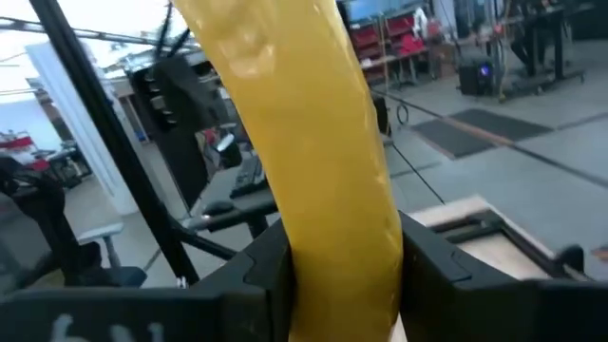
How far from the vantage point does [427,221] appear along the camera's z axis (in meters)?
0.814

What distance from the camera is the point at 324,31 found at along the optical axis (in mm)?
70

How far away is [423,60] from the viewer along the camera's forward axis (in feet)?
18.407

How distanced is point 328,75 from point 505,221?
2.579ft

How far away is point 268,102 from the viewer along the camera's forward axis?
73 mm

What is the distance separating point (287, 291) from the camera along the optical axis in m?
0.078

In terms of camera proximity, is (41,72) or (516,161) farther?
(41,72)

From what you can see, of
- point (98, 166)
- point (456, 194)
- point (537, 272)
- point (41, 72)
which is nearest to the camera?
point (537, 272)

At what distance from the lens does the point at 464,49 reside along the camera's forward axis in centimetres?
507.9

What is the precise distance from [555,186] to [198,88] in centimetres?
284.3

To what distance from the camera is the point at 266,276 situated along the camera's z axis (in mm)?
64

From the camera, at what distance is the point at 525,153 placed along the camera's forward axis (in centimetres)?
289.3

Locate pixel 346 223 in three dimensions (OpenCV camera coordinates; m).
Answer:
(0.010, 0.013, 0.079)

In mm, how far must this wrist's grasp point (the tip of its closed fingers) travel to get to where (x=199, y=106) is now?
184

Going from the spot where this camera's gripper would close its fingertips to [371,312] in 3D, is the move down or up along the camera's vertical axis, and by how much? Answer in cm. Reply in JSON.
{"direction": "down", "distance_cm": 2.0}

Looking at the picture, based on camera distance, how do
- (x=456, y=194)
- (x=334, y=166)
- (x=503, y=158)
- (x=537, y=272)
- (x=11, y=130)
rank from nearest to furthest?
(x=334, y=166)
(x=537, y=272)
(x=456, y=194)
(x=503, y=158)
(x=11, y=130)

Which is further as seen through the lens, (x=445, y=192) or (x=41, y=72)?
(x=41, y=72)

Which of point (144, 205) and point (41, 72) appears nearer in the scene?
point (144, 205)

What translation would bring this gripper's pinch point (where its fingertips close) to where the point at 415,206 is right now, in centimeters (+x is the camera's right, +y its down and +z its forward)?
(90.0, 26.0, 248.9)

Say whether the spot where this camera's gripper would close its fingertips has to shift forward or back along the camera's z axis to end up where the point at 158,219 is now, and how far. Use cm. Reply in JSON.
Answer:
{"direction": "forward", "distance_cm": 55.0}

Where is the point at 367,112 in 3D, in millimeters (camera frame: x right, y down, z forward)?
(15, -15, 75)

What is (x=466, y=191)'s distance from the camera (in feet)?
8.512

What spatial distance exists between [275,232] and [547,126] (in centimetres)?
411.5

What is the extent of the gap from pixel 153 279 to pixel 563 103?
4.900 meters

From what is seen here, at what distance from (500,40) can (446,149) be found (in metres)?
2.513

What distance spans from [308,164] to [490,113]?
15.936 feet

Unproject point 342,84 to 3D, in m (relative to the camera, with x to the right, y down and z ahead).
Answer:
(0.008, -0.021, 0.072)
